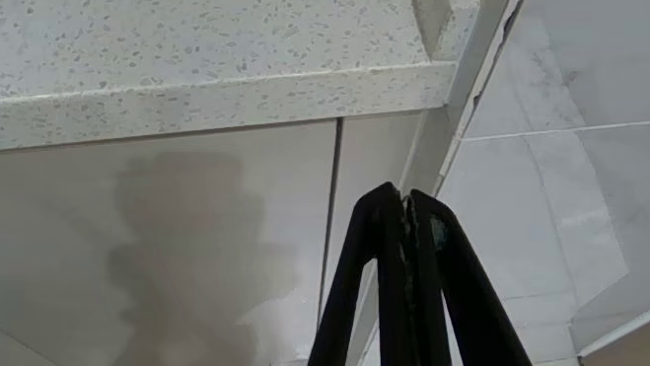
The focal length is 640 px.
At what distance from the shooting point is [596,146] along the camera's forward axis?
0.38 m

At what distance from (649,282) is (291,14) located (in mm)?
547

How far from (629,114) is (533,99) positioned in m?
0.07

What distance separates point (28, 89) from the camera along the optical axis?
0.966 ft

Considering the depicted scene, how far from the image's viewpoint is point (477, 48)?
0.937 feet

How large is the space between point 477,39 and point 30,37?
207mm

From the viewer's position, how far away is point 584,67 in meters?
0.30

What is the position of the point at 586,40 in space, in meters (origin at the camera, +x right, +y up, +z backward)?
(0.114, 0.062, -0.281)

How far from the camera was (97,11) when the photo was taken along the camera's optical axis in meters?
0.32

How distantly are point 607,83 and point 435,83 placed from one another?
0.08 meters

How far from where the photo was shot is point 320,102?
0.32 metres

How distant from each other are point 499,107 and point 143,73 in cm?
17.1

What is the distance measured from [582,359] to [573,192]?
27.02 inches

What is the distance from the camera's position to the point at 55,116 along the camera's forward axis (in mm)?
305

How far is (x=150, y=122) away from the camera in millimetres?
320

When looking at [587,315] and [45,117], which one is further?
[587,315]

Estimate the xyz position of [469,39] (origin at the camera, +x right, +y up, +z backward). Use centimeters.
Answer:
(6.7, 6.6, -29.9)

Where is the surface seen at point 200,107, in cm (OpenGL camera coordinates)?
(-6.0, 3.6, -31.4)

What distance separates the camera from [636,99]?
0.33 meters
